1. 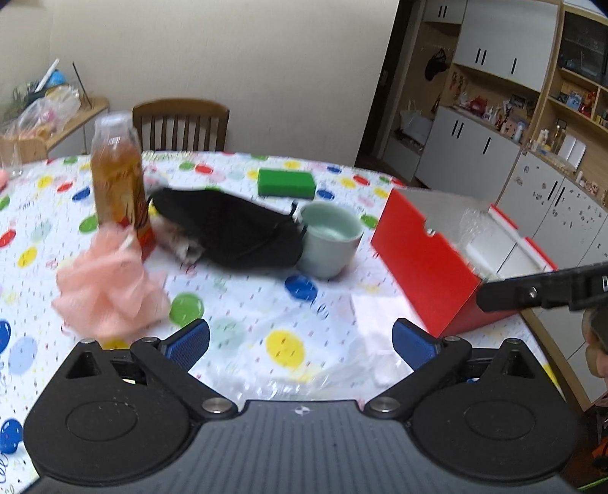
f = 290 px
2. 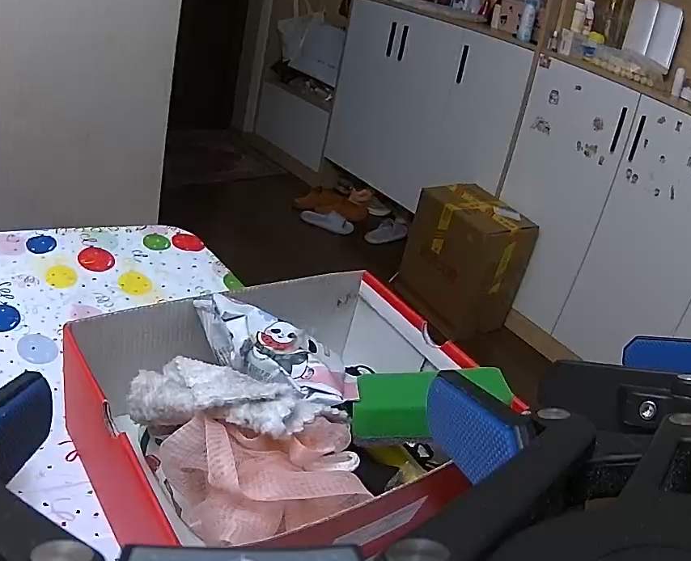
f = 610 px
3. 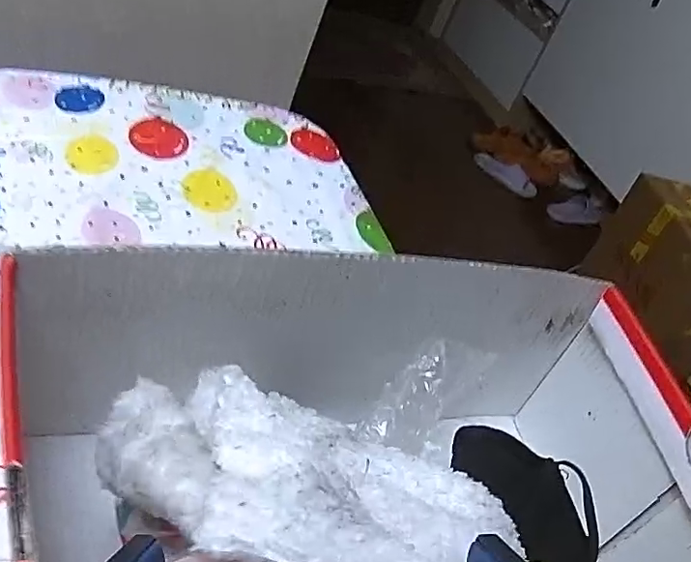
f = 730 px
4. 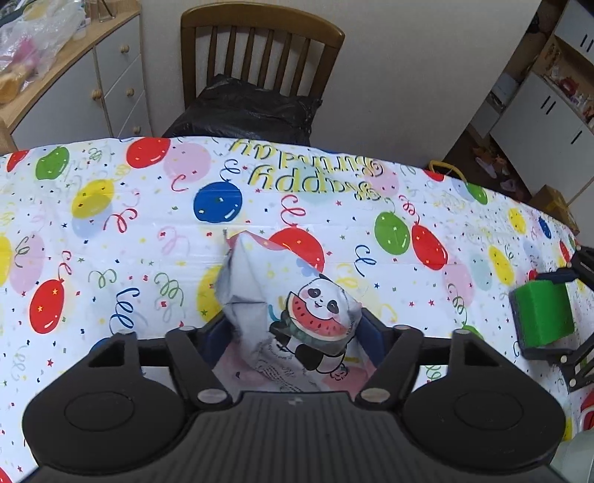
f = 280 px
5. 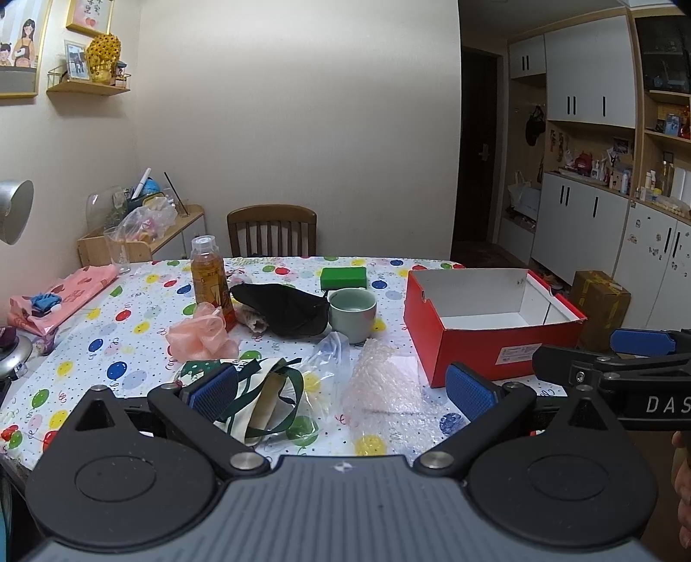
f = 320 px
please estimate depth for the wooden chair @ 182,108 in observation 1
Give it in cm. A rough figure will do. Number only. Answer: 100
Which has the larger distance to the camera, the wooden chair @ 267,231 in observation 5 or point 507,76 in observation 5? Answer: point 507,76 in observation 5
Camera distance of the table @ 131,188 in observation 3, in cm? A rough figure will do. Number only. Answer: 43
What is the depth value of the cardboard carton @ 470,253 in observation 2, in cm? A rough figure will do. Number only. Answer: 187
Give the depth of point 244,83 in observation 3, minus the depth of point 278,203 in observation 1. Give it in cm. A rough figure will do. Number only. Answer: 80
